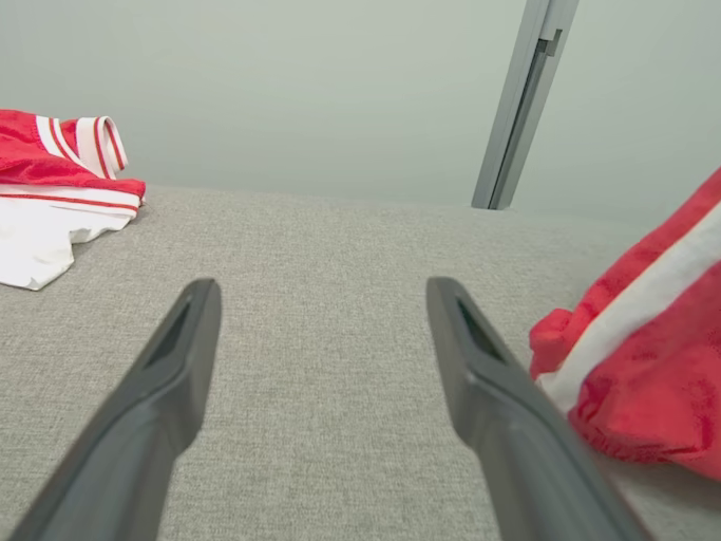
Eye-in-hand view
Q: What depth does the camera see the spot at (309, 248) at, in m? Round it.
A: Approximately 0.37 m.
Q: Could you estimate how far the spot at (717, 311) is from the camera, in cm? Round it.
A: Approximately 21 cm.
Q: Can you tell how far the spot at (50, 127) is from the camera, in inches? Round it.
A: Approximately 16 in.
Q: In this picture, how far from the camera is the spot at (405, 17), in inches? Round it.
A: Approximately 26 in.
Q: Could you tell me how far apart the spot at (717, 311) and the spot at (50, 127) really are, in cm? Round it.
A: Approximately 46 cm.
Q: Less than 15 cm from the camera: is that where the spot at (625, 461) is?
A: No.
